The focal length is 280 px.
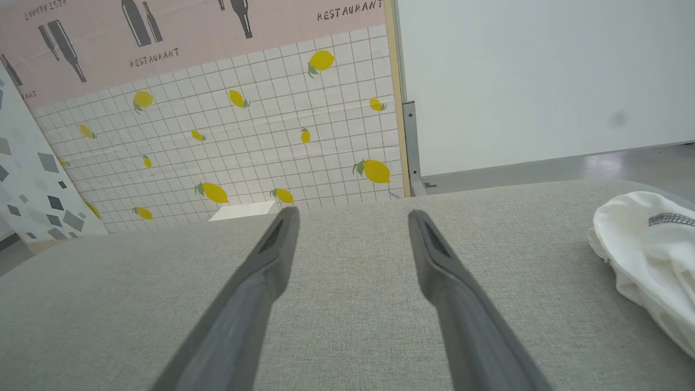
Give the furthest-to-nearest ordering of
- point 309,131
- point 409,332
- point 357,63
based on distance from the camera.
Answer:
point 309,131
point 357,63
point 409,332

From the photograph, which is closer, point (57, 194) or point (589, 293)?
point (589, 293)

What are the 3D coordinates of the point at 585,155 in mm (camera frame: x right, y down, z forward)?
(863, -146, 1013)

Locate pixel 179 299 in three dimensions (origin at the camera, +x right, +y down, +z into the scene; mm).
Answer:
(-178, 111, 296)

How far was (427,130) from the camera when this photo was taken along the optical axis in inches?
40.38

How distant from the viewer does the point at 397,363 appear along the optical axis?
20.0 cm

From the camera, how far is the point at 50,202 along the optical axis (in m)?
1.15

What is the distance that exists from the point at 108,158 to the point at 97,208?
0.905ft

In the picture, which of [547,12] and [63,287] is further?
[547,12]

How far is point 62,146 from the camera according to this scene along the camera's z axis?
100.1 cm

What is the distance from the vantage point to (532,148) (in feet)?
3.35

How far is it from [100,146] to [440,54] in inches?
48.58

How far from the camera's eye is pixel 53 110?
36.69 inches

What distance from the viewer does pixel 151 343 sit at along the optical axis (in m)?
0.25

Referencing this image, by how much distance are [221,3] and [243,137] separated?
37.8cm

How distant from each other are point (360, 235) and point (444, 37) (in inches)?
32.30

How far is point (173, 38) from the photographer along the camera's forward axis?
79.1 cm
